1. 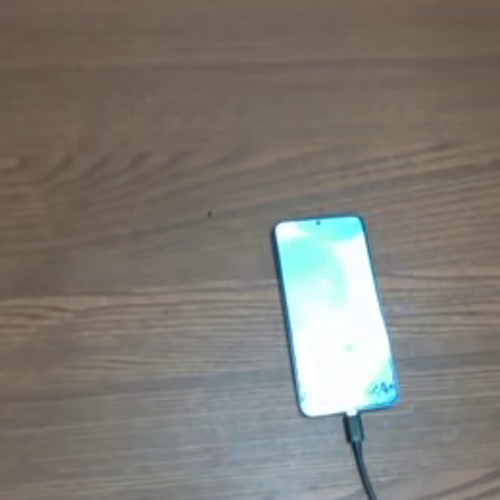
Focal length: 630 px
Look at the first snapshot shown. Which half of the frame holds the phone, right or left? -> right
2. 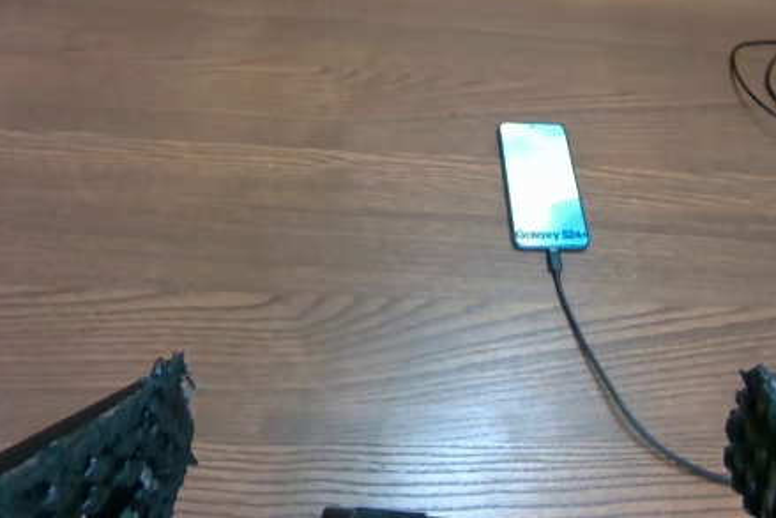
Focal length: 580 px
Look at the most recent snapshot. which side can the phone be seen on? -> right
